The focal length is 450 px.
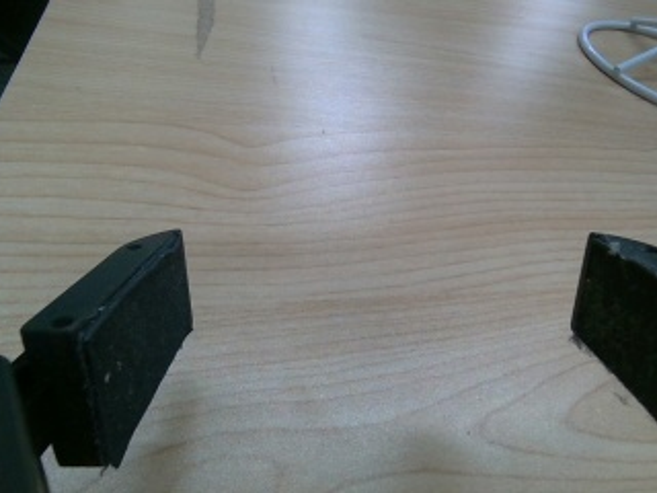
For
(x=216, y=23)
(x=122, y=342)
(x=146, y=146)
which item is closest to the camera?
(x=122, y=342)

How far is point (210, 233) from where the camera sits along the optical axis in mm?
146

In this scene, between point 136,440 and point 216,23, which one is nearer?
point 136,440

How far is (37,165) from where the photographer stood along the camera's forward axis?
152 mm

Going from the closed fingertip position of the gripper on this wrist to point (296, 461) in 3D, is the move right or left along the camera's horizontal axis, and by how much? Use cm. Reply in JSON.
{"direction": "left", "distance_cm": 1.9}

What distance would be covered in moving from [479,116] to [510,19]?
146 mm

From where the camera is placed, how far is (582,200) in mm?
193

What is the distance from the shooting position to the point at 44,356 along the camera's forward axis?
6.2 cm

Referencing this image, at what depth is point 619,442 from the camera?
0.402 feet

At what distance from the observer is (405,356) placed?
129 mm

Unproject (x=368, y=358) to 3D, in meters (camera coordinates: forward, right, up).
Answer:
(0.127, 0.011, -0.032)

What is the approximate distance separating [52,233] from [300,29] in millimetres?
175

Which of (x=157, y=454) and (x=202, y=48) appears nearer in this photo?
(x=157, y=454)

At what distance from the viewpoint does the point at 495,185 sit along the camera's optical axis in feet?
0.62

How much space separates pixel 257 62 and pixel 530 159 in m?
0.14

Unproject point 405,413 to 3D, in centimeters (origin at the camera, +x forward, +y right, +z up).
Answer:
(11.8, 2.0, -4.4)

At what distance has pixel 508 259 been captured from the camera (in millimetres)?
161

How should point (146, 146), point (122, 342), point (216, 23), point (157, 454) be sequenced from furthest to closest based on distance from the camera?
1. point (216, 23)
2. point (146, 146)
3. point (157, 454)
4. point (122, 342)

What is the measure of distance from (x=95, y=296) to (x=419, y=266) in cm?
10.7

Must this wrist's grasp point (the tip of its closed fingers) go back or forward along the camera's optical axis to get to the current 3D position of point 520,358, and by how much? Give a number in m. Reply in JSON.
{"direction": "forward", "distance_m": 0.022}

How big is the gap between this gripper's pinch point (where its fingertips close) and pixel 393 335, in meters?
0.03

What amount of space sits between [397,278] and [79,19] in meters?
0.20

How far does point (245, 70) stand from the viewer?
0.693 ft

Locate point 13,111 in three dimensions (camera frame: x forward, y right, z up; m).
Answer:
(0.166, -0.117, 0.050)

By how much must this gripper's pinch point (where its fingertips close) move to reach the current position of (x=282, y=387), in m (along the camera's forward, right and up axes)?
(0.004, -0.024, -0.029)

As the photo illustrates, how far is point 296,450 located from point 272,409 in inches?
0.46

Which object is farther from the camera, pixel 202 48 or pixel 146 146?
pixel 202 48
